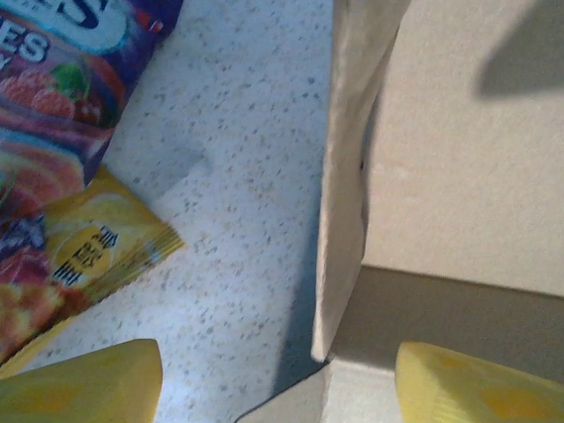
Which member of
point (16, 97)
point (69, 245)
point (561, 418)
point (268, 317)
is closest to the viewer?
point (561, 418)

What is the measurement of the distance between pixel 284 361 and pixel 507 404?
0.558ft

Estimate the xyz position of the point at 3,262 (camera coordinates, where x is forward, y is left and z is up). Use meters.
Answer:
(0.137, 0.102, -0.019)

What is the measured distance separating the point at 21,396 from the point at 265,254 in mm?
158

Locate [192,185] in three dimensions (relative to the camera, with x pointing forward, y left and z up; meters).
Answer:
(0.203, 0.047, 0.014)

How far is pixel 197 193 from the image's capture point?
204mm

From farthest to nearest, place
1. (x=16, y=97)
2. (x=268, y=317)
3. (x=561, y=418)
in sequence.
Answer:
1. (x=268, y=317)
2. (x=16, y=97)
3. (x=561, y=418)

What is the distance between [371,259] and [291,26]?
134 mm

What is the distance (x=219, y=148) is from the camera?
0.677ft

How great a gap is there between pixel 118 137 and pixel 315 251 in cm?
12.4

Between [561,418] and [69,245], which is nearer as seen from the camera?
[561,418]

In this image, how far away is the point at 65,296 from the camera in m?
0.167

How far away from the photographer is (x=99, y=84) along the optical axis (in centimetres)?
15.4

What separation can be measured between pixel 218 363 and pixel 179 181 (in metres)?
0.103

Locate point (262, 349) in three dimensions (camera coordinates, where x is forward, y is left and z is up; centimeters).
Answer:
(22.1, 1.2, -8.0)

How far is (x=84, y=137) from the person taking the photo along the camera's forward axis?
14.9 cm

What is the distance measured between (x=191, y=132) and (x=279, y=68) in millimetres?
60

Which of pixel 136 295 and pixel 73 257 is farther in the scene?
pixel 136 295

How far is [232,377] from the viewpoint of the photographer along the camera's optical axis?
0.711ft

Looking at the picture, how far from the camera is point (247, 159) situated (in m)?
0.212

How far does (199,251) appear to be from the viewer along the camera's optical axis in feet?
0.678

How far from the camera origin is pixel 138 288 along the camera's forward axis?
198mm

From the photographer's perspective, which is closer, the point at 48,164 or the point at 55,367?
the point at 55,367
